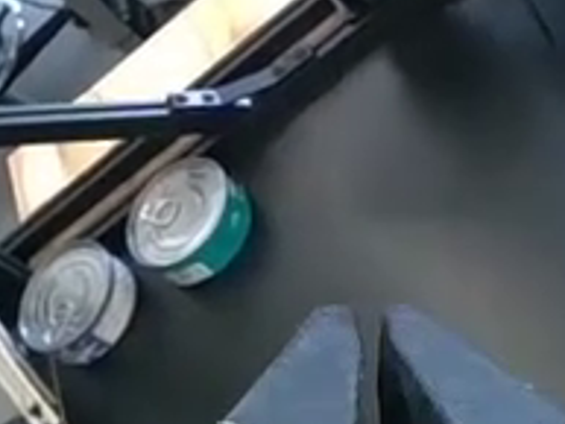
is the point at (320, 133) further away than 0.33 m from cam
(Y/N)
Y.

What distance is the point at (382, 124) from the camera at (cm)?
63.5 cm.

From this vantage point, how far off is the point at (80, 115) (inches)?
25.9 in.

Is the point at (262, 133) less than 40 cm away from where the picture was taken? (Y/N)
N.

